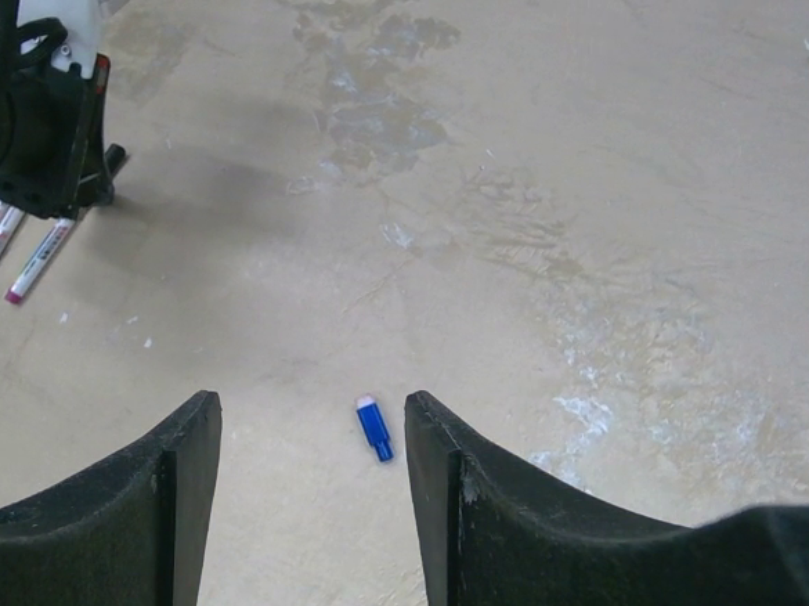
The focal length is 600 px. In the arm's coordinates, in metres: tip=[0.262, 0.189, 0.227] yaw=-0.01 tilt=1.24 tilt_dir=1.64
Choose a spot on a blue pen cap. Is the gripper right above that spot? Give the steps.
Blue pen cap: at (378, 436)
Spot straight below the gripper: (393, 488)
Gap right in the picture ≈ -0.006 m
Gap up in the picture ≈ 0.029 m
Picture right, in the arm's axes = (cos(yaw), sin(yaw)) = (cos(-0.01), sin(-0.01)) = (1.000, -0.010)
Picture up, in the arm's axes = (-sin(yaw), cos(yaw)) = (0.010, 1.000)
Move = gap right × picture right + gap up × picture up = -0.006 × (1.000, -0.010) + 0.029 × (0.010, 1.000) = (-0.006, 0.029) m
Target = tip + move = (0.262, 0.189) + (-0.006, 0.029) = (0.256, 0.218) m
Length of the move = √((-0.006)² + 0.029²) = 0.030 m
Lined up (within 0.02 m)? 0.030 ≥ 0.02, so no
